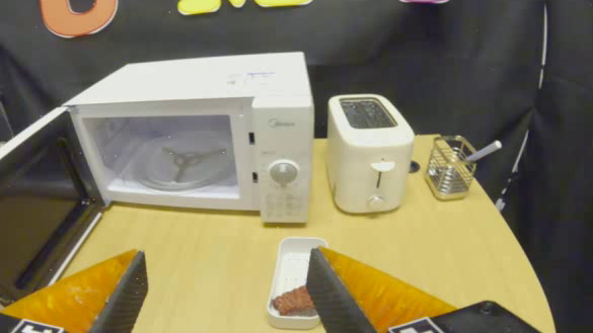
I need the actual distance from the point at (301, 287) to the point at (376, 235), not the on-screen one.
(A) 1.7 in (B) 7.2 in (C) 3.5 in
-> (B) 7.2 in
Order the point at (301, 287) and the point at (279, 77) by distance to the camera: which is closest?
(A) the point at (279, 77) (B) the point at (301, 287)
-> (B) the point at (301, 287)
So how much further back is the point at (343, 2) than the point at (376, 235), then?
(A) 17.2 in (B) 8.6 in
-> (B) 8.6 in
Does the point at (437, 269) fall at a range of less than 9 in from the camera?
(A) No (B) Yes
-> (A) No
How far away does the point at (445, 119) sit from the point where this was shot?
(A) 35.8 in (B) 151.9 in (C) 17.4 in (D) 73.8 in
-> (A) 35.8 in
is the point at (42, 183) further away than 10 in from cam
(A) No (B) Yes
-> (B) Yes
